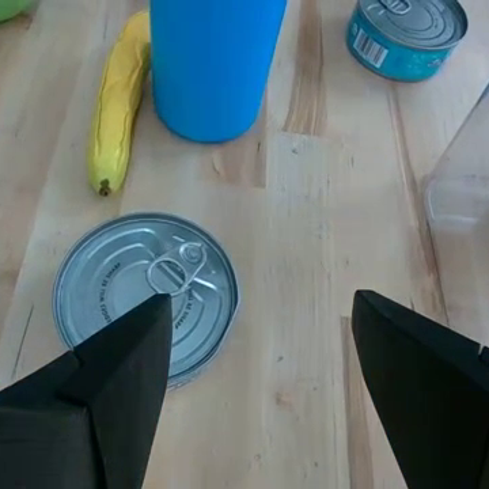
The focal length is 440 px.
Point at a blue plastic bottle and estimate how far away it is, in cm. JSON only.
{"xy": [212, 34], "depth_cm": 21.7}
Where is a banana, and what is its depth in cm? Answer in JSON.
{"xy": [128, 63], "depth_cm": 27.0}
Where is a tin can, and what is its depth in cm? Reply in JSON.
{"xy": [148, 253], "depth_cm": 21.9}
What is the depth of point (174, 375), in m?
0.20
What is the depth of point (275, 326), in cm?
24.0
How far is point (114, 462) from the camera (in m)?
0.07
